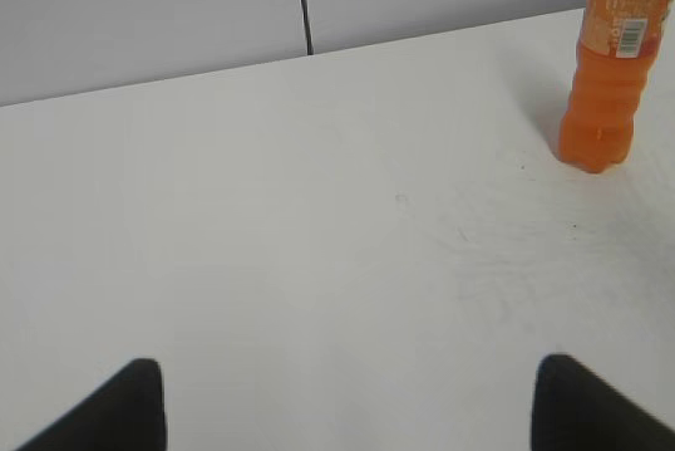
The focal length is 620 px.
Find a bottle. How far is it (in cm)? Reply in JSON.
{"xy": [611, 79], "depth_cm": 49.7}
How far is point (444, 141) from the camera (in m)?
0.589
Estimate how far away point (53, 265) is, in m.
0.509
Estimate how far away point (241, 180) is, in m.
0.571
